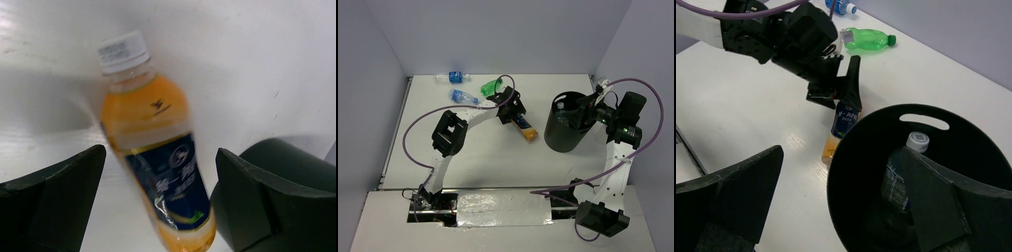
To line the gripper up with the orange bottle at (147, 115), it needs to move 7 millimeters to the left.
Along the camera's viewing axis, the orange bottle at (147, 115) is 128 millimeters out.
